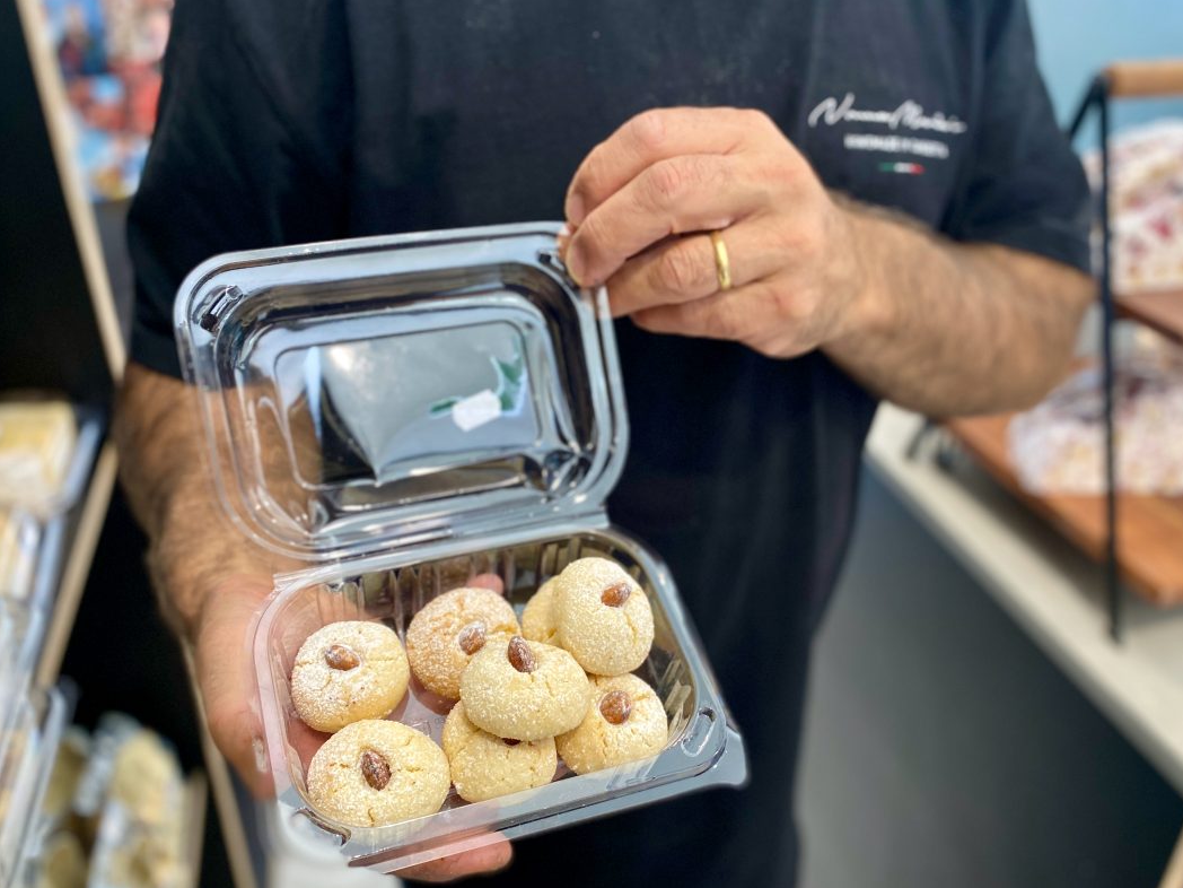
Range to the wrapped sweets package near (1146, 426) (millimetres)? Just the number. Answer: 823
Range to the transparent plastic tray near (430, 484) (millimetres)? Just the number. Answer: 497
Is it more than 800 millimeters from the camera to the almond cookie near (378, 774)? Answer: no
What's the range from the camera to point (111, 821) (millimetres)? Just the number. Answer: 827
